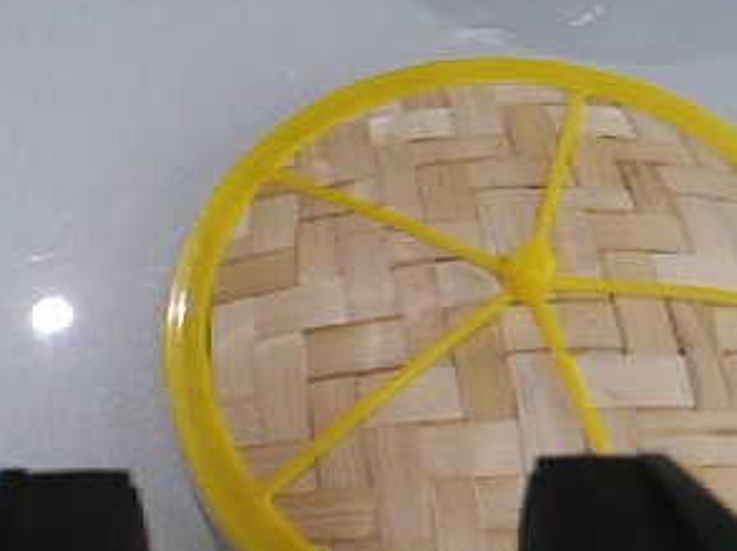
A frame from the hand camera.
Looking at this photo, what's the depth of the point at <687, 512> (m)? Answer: roughly 0.102 meters
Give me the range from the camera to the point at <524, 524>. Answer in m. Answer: roughly 0.115 meters
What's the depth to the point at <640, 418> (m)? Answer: roughly 0.361 meters
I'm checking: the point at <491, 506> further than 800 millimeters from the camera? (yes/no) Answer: no
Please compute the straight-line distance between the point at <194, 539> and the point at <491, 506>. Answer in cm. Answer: roughly 9.0 centimeters
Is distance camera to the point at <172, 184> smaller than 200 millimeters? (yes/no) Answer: no
